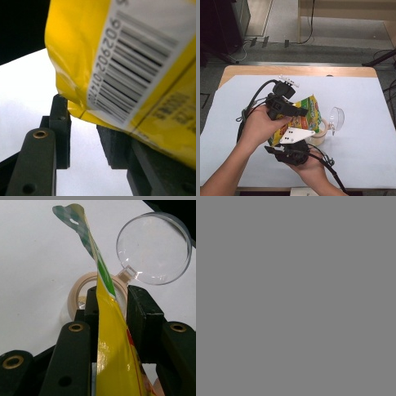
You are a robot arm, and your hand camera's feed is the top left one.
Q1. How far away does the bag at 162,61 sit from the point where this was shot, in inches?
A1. 2.3 inches.

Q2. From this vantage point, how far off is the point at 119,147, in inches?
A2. 3.2 inches.

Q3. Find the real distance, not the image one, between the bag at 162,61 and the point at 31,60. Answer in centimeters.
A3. 33.2 centimeters.

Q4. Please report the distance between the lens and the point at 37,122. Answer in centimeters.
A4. 24.2 centimeters.

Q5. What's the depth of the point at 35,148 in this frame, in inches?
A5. 2.5 inches.

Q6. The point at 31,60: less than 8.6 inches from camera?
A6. No.

